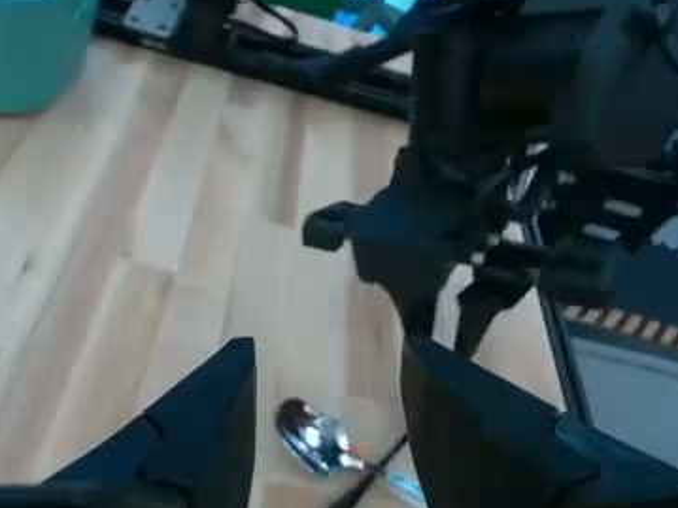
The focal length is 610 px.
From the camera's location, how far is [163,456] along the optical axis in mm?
62

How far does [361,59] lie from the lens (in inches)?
25.65

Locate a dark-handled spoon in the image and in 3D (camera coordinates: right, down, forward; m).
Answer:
(325, 452), at (-0.009, 0.125, 0.386)

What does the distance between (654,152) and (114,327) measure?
33.0 centimetres

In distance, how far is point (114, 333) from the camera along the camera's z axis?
0.402m

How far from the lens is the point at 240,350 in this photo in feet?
0.322

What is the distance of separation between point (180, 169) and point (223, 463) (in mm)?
492

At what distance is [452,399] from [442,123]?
0.254 m

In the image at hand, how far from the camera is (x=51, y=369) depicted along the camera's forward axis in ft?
1.211

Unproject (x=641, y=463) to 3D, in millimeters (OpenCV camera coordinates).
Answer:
(31, 22, 66)

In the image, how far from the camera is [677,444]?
1.726m

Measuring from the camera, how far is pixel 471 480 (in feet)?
0.263

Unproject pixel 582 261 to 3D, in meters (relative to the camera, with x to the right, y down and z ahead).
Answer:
(0.122, 0.004, 0.324)

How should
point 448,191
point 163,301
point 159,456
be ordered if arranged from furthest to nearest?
point 163,301
point 448,191
point 159,456

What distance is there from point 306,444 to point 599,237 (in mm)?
554

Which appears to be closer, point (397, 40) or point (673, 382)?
point (397, 40)

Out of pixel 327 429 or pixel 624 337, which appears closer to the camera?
pixel 327 429

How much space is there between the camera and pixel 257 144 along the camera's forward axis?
1.944 ft
